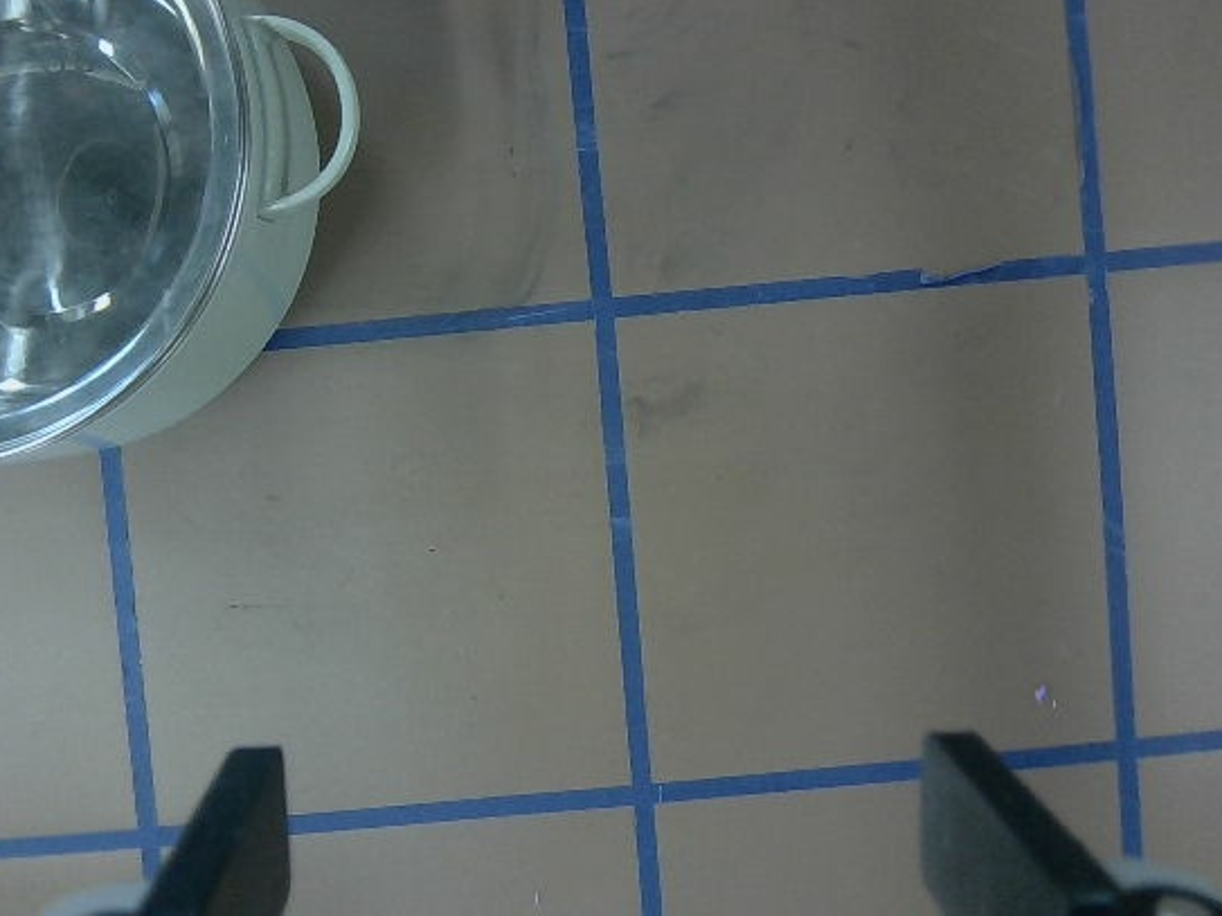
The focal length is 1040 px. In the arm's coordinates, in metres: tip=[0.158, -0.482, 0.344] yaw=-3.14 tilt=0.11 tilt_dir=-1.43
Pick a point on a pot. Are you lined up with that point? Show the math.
Pot: pixel (59, 183)
Spot straight below the gripper: (557, 504)
Gap right in the picture ≈ -0.205 m
Gap up in the picture ≈ 0.144 m
Picture right, in the arm's axes = (cos(yaw), sin(yaw)) = (cos(-3.14), sin(-3.14)) = (-1.000, -0.002)
Picture up, in the arm's axes = (-sin(yaw), cos(yaw)) = (0.002, -1.000)
Move = gap right · picture right + gap up · picture up = -0.205 · (-1.000, -0.002) + 0.144 · (0.002, -1.000) = (0.205, -0.144) m
New position = tip + move = (0.158, -0.482) + (0.205, -0.144) = (0.363, -0.626) m
Distance to move = √(0.205² + (-0.144)²) = 0.251 m
Lined up (within 0.02 m)? 0.251 ≥ 0.02, so no
